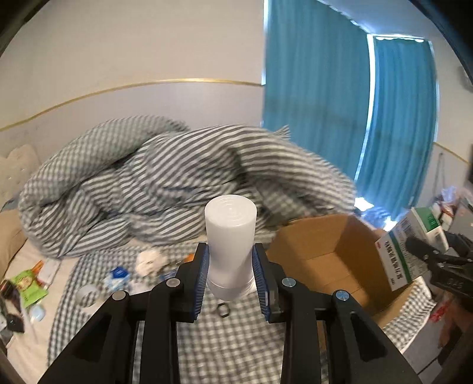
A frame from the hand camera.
Find the true width of the white roll at (230, 215). Give it in centimeters. 2.7
Which one's further back, the cardboard box at (330, 253) or the white roll at (230, 215)? cardboard box
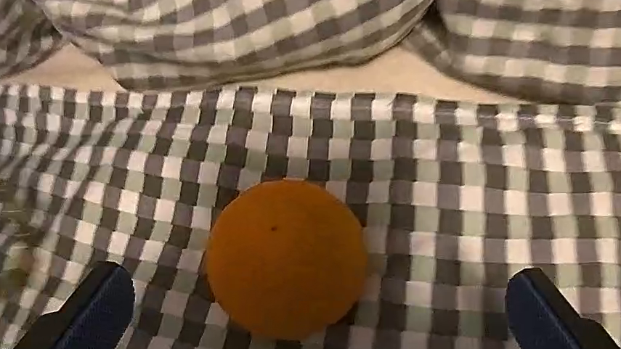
Find the true width of the orange at (287, 252). Give it in centimeters. 5.3
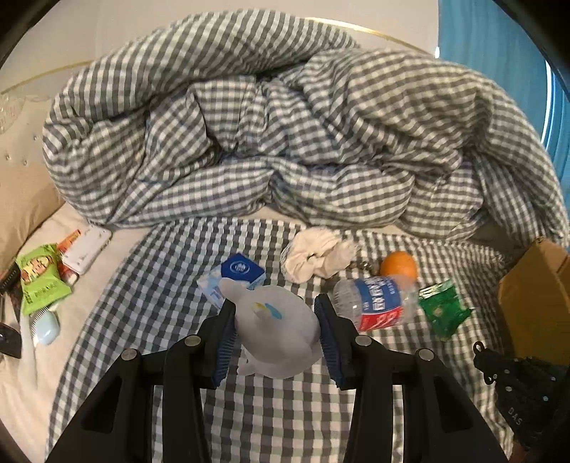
Find the true width of the white cloth at (317, 251). Give it in centimeters. 6.5
